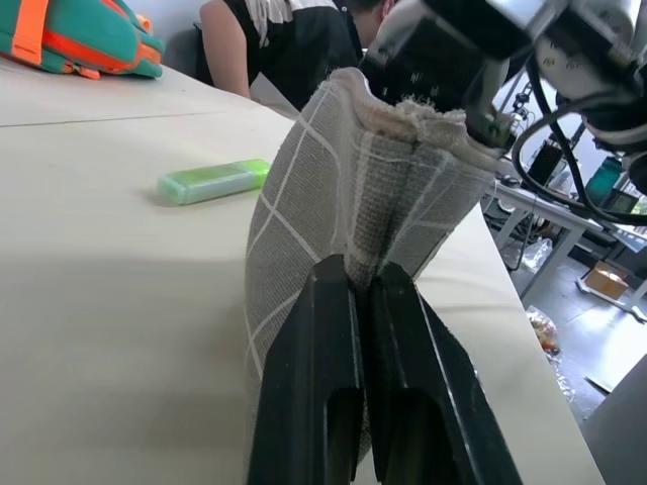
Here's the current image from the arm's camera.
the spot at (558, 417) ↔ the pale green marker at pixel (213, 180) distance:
25.5cm
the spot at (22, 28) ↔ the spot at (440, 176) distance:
44.9cm
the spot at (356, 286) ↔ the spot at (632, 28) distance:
26.1cm
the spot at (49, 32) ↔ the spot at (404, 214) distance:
45.5cm
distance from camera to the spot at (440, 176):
7.2cm
